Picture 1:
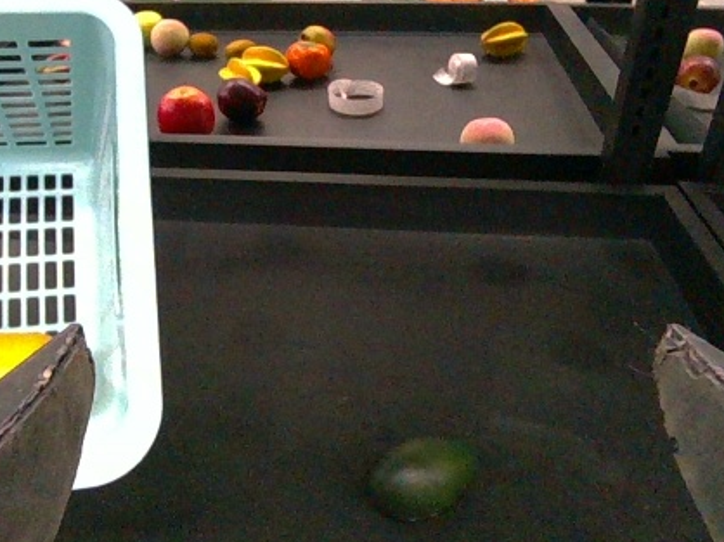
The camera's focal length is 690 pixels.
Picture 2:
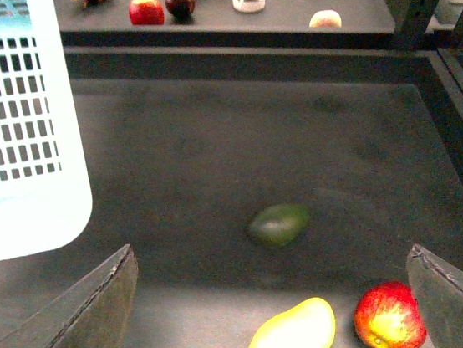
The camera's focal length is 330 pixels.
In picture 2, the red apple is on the right.
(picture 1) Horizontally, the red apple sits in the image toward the left.
